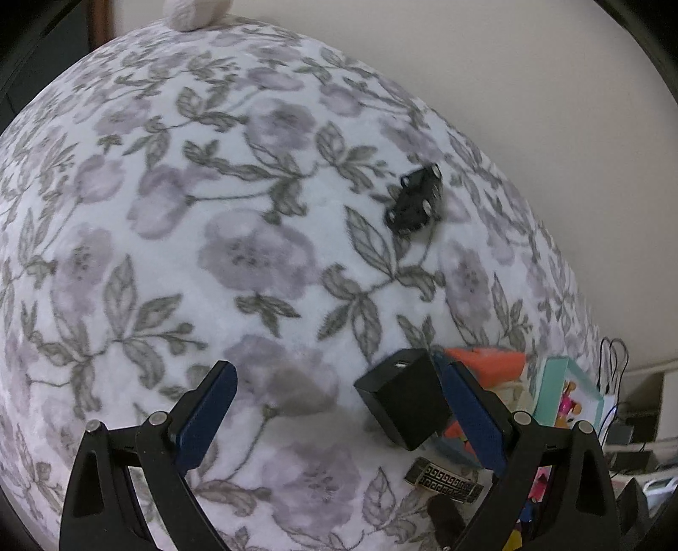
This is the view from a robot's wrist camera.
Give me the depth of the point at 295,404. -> Somewhere near 14 centimeters.
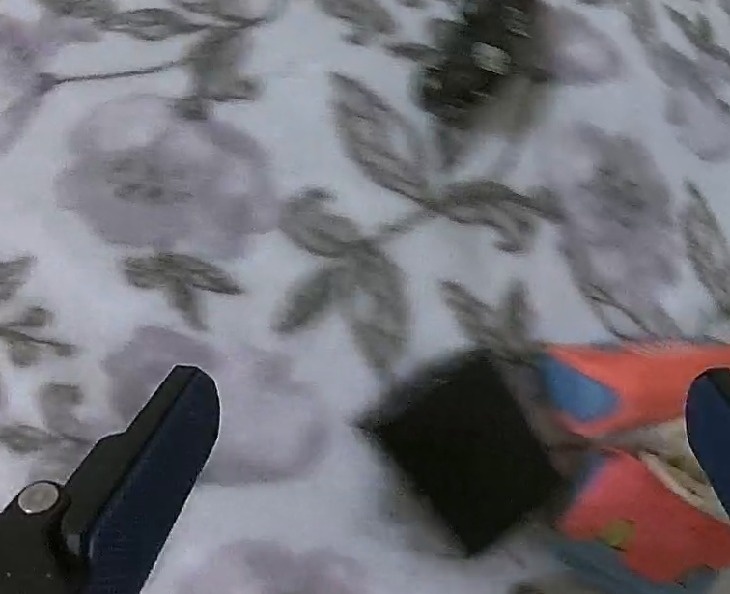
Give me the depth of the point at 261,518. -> Somewhere near 17 centimeters.
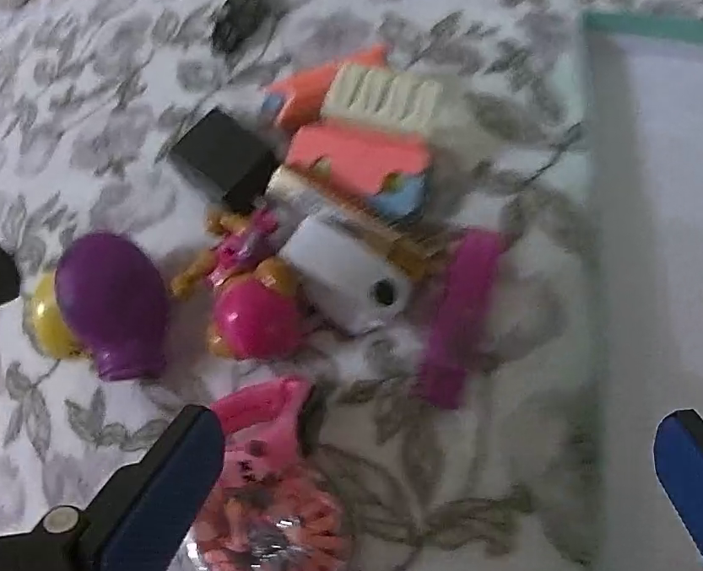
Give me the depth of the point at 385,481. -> Somewhere near 19 centimeters.
